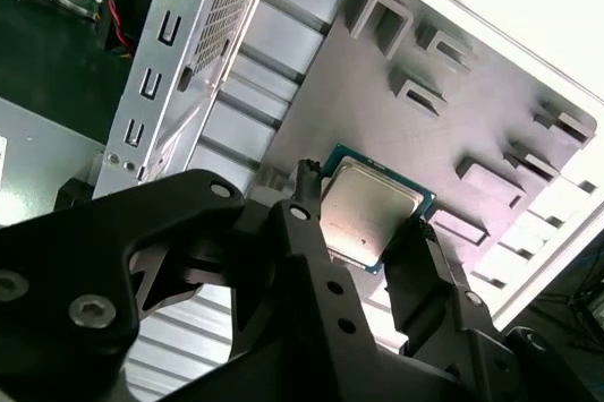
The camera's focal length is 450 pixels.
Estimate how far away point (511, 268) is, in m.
0.43
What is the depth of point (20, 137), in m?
0.20
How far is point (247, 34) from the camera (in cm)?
31.9
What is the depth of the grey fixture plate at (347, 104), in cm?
37.2
